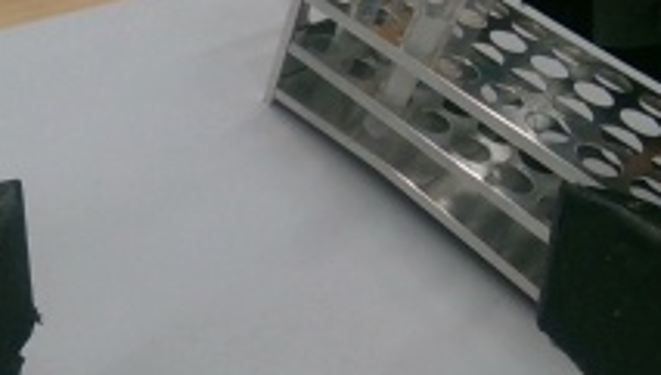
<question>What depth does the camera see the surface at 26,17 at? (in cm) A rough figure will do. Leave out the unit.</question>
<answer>41</answer>
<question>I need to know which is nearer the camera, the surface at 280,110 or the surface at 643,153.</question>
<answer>surface at 643,153</answer>
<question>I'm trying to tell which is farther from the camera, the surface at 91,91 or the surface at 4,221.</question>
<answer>surface at 91,91</answer>
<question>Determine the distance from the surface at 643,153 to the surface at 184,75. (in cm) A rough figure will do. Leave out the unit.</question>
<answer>23</answer>
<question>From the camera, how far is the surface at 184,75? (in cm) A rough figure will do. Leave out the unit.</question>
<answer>38</answer>
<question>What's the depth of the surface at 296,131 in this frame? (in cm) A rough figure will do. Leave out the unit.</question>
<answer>37</answer>
